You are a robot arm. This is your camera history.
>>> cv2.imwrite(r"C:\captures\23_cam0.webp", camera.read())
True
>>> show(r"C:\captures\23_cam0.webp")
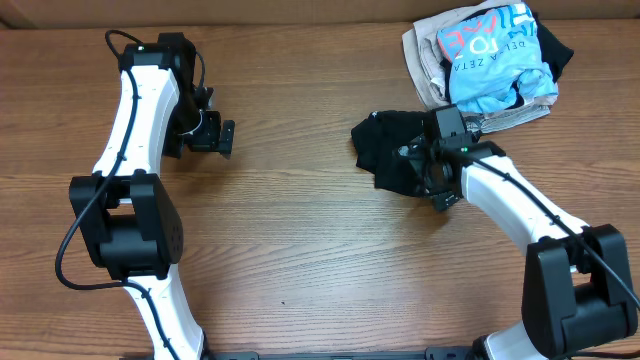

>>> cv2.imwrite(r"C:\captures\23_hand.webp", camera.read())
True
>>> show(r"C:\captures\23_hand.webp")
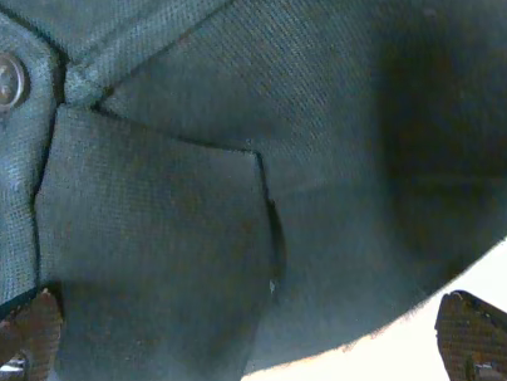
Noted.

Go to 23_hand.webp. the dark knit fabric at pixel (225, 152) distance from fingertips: 39 mm
